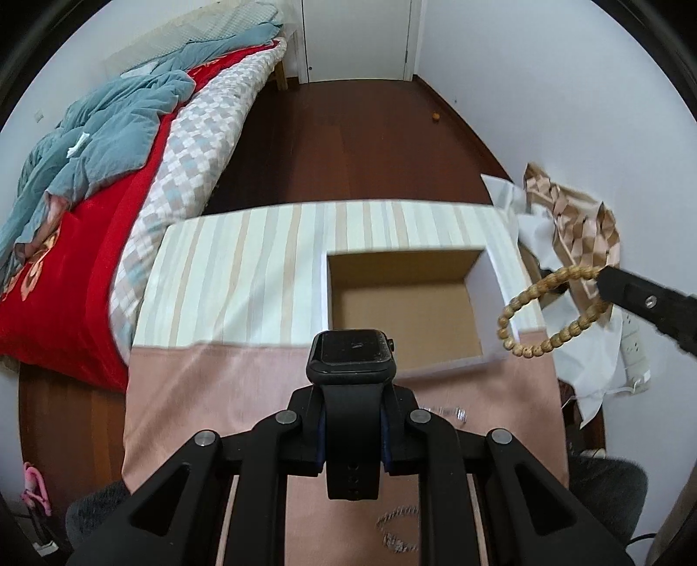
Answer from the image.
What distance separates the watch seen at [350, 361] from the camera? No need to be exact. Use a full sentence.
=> The scene depth at the watch seen at [350, 361] is 99 millimeters.
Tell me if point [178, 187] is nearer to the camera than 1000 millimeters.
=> yes
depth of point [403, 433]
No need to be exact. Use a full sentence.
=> Relative to the camera, point [403, 433] sits at a depth of 72 millimeters.
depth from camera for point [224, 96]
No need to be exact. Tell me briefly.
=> The range from the camera to point [224, 96] is 591 millimeters.
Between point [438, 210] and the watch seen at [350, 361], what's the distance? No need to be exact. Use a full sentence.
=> The actual distance between point [438, 210] and the watch seen at [350, 361] is close to 346 millimeters.
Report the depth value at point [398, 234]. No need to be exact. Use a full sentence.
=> Relative to the camera, point [398, 234] sits at a depth of 356 millimeters.
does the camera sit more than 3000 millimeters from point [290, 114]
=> no
